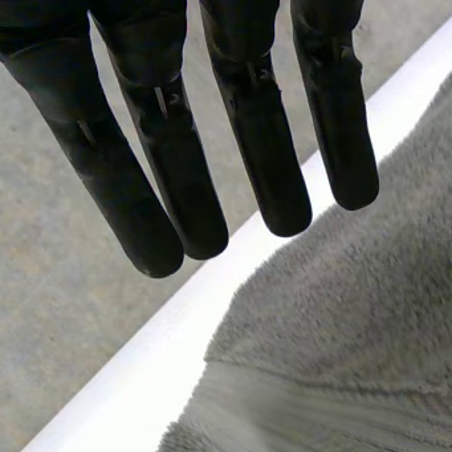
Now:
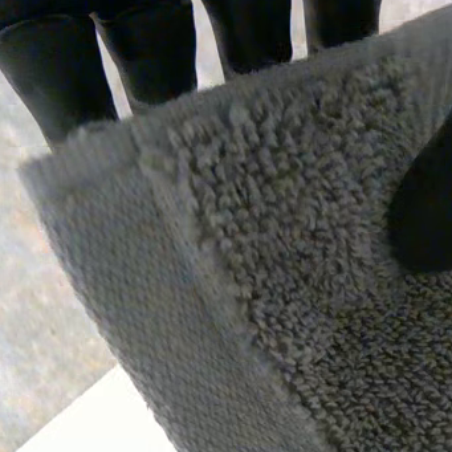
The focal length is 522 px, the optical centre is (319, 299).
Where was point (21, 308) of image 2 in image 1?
[25, 322]
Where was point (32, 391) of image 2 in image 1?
[41, 388]
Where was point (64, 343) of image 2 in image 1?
[62, 348]
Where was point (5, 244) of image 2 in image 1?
[6, 273]
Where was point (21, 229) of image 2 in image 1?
[17, 260]
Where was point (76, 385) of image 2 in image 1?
[76, 379]
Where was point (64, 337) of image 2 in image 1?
[62, 342]
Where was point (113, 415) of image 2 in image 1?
[101, 402]
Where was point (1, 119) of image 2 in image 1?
out of view
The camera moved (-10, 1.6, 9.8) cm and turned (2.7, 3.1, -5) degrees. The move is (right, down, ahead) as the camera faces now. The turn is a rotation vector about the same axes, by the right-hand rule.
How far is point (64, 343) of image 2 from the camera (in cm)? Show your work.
In image 1: (62, 348)
Lens distortion: small
Corrected for the turn = (62, 348) rotated by (-2.7, -3.1, 5) degrees = (20, 350)
Parallax in x = 20 - 64 = -44 px
Pixels from centre = 20 - 319 = -299 px
Depth = (focal length × move right - pixels from centre × move ahead) / parallax = (522 × (-10) - (-299) × 9.8) / (-44) = (-5220 - (-2930.2)) / (-44) = -2289.8 / (-44) = 52.0 cm
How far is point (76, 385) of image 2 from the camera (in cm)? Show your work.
In image 1: (76, 379)
Lens distortion: small
Corrected for the turn = (76, 379) rotated by (-2.7, -3.1, 5) degrees = (31, 383)
Parallax in x = 31 - 76 = -45 px
Pixels from centre = 31 - 319 = -288 px
Depth = (focal length × move right - pixels from centre × move ahead) / parallax = (522 × (-10) - (-288) × 9.8) / (-45) = (-5220 - (-2822.4)) / (-45) = -2397.6 / (-45) = 53.3 cm
